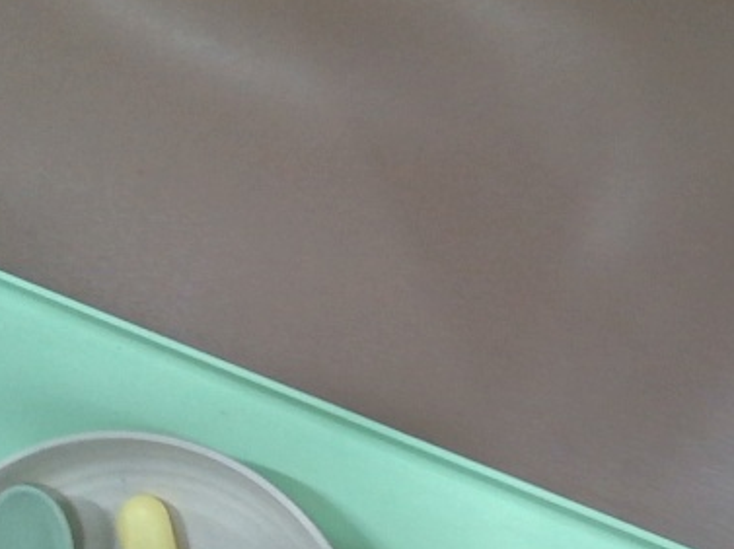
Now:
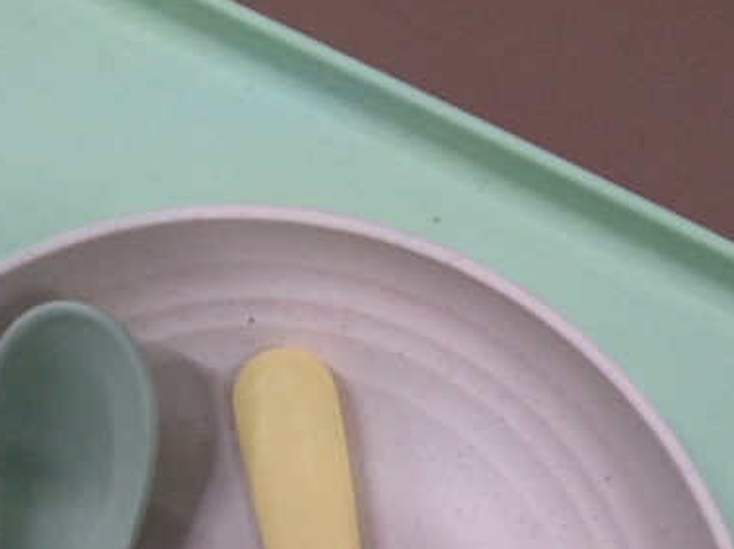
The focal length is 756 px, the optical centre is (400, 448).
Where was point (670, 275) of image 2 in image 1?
[352, 434]
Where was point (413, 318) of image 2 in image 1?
[203, 475]
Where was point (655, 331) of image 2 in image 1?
[345, 466]
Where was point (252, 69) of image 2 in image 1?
[121, 337]
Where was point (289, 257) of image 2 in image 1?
[134, 451]
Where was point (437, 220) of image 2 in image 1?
[224, 414]
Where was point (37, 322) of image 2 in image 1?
[9, 497]
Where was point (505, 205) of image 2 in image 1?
[261, 402]
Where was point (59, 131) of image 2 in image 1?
[22, 380]
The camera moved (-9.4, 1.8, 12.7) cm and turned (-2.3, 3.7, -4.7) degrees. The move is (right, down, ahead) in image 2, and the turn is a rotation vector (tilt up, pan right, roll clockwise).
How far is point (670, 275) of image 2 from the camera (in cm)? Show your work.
Match in image 1: (352, 434)
Lens distortion: small
With the camera's turn undone = (352, 434) rotated by (2.3, -3.7, 4.7) degrees = (305, 398)
Disparity in x = 305 - 670 = -365 px
Pixels from centre = 305 - 400 = -95 px
Depth = (focal length * move right - pixels from centre * move ahead) / disparity = (756 * (-9.4) - (-95) * 12.7) / (-365) = (-7106.4 - (-1206.5)) / (-365) = -5899.9 / (-365) = 16.2 cm
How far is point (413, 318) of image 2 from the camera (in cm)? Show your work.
Match in image 1: (203, 475)
Lens distortion: small
With the camera's turn undone = (203, 475) rotated by (2.3, -3.7, 4.7) degrees = (150, 426)
Disparity in x = 150 - 413 = -263 px
Pixels from centre = 150 - 400 = -250 px
Depth = (focal length * move right - pixels from centre * move ahead) / disparity = (756 * (-9.4) - (-250) * 12.7) / (-263) = (-7106.4 - (-3175)) / (-263) = -3931.4 / (-263) = 14.9 cm
